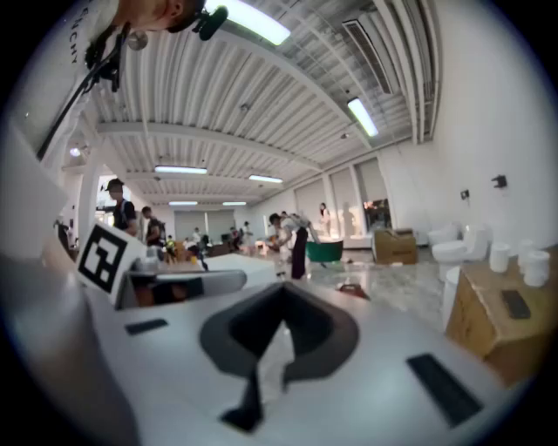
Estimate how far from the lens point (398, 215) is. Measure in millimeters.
2710 millimeters
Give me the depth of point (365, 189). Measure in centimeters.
346.6 centimeters
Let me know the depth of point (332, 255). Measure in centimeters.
292.4 centimeters
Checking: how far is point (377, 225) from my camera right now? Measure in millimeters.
3267 millimeters
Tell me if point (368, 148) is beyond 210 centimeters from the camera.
yes
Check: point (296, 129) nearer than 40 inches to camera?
no
